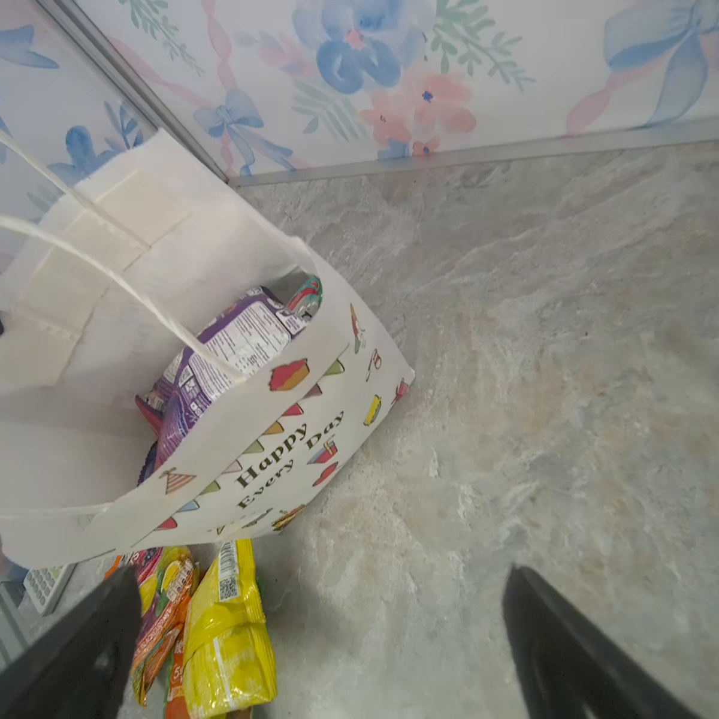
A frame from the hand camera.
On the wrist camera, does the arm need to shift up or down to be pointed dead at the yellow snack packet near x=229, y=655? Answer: Down
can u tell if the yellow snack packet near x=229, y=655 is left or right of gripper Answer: Left
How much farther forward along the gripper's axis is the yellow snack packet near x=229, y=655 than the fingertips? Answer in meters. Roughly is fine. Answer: 0.12 meters
